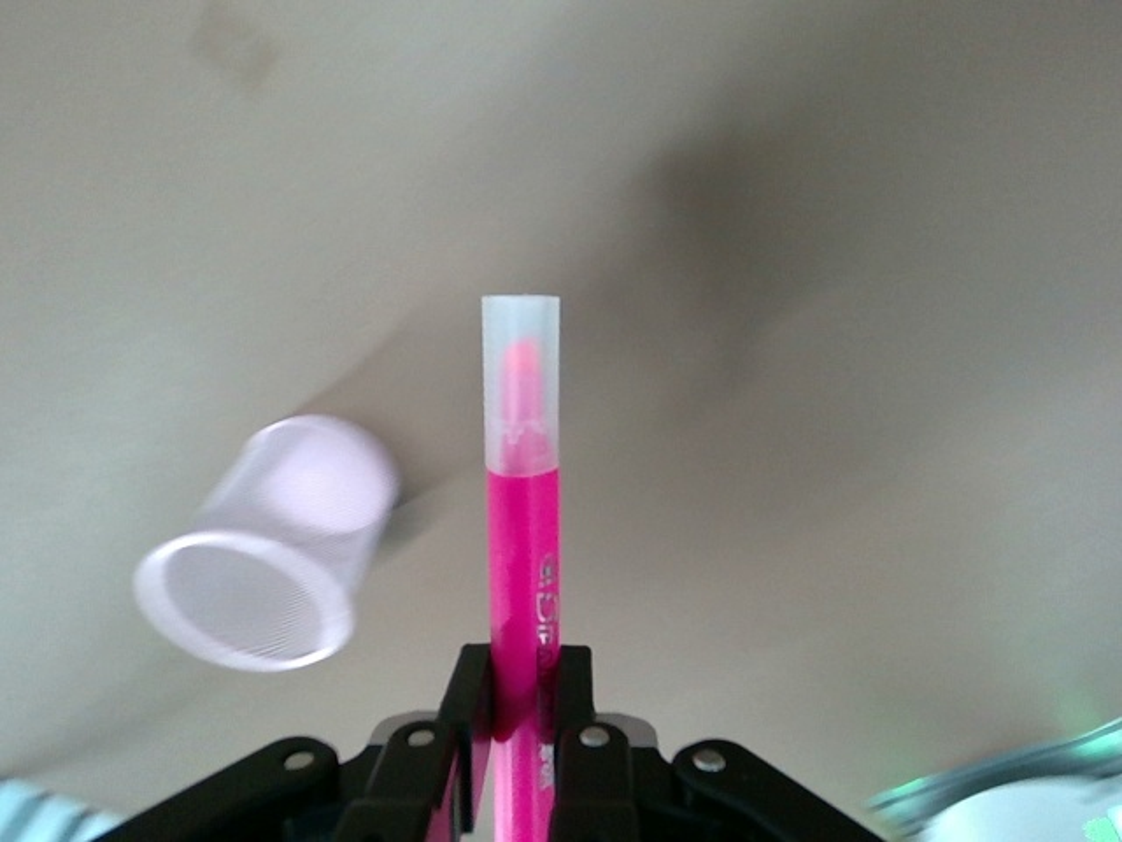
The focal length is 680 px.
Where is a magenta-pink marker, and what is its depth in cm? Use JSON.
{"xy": [523, 528], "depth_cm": 13.6}
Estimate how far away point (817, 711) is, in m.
0.48
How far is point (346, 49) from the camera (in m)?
0.26
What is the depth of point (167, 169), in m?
0.29
